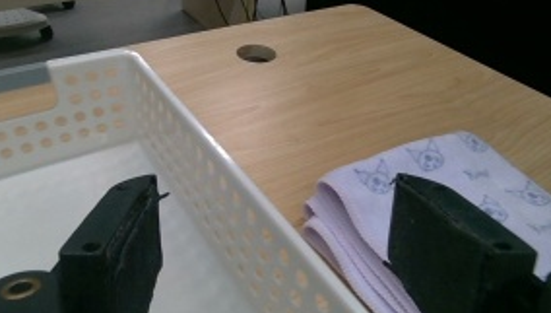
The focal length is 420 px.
- the point at (142, 32) camera distance: 186.2 cm
- lens-to-point at (482, 74) distance: 54.2 cm
- Distance (the point at (130, 208), the point at (158, 102)): 22.7 cm
- distance between the point at (482, 74) and the point at (142, 32): 163.2 cm
- the point at (509, 214) to the point at (243, 243) dist: 18.9 cm
- viewer distance to the point at (243, 243): 23.9 cm
- the point at (404, 49) camera depth: 57.8 cm
